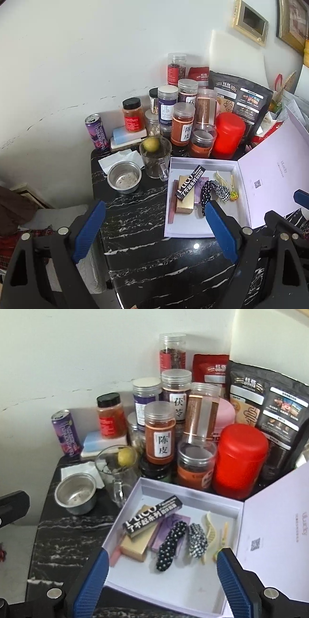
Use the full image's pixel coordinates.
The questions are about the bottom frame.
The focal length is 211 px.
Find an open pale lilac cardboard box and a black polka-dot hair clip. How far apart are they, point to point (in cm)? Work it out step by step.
Open pale lilac cardboard box: at (195, 595), depth ≈ 33.5 cm
Black polka-dot hair clip: at (171, 545), depth ≈ 36.1 cm
Gap across the image ≈ 9.5 cm
Depth gap = 36.1 - 33.5 = 2.6 cm
Distance = √(gap across the image² + depth gap²) = √(9.5² + 2.6²) = 9.8 cm
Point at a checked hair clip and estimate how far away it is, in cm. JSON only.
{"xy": [197, 540], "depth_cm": 34.8}
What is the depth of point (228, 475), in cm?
41.6
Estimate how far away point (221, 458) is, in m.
0.41
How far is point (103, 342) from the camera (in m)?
0.38
